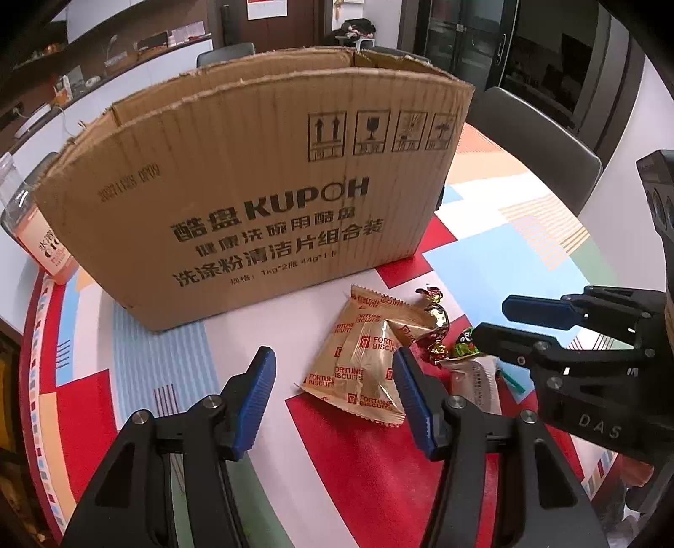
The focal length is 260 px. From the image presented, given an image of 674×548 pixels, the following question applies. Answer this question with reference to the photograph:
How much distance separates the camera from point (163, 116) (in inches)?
2.46

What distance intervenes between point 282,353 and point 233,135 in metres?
0.139

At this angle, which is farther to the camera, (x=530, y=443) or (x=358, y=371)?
(x=358, y=371)

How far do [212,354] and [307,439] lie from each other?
90 millimetres

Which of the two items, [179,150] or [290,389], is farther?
[290,389]

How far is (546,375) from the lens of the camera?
0.256 feet

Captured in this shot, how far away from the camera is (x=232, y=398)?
0.255ft

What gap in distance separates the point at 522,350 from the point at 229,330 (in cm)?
18.9

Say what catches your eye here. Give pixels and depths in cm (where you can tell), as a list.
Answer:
- red-gold wrapped candy (439, 318)
- brown cardboard box (252, 181): 10.4 cm
- green lollipop (463, 344): 15.8 cm
- gold biscuit packet (366, 358): 14.0 cm

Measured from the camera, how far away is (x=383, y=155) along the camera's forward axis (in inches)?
4.57

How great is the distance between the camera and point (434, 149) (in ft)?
0.397

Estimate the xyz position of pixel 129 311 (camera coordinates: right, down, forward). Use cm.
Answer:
(-14.0, 1.7, 13.6)

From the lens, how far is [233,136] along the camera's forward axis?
0.083 meters

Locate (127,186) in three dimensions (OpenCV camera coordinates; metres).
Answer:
(-0.086, -0.042, 0.076)

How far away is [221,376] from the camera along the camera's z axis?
0.531 feet

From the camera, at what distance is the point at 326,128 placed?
0.094 m

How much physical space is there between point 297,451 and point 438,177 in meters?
0.192

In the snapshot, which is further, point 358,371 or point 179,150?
point 358,371
